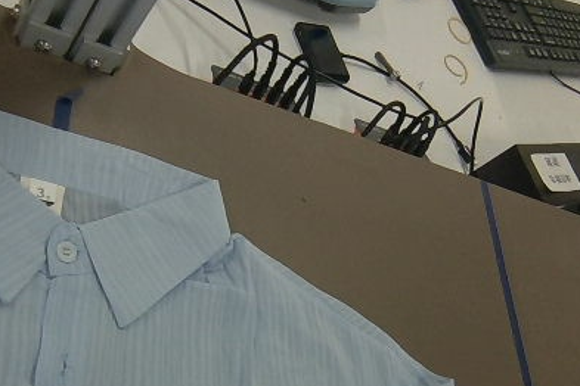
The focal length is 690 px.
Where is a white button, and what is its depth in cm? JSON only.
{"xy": [65, 249], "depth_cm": 38.5}
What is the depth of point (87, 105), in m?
0.43
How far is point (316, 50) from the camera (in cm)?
73.6
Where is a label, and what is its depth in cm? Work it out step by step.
Location: (554, 168)
Endpoints: (546, 152), (565, 190)
Apparent span = sqrt((565 - 546)^2 + (190 - 152)^2) = 42 px
True span: about 5.0 cm
Distance from the camera = focal length * true span / apparent span = 690 * 5.0 / 42 = 82.1 cm
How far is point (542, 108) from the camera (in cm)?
100.4
